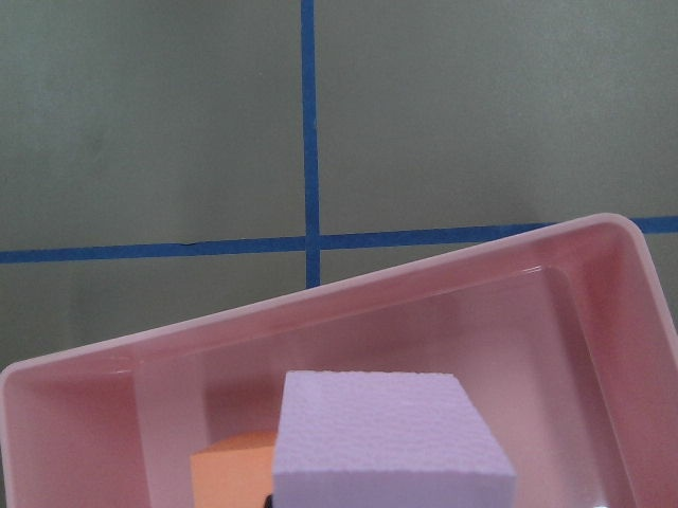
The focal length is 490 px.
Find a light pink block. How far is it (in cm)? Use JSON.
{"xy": [371, 439], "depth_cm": 9.6}
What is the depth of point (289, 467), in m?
0.088
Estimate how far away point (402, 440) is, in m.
0.096
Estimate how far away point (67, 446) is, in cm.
28.8
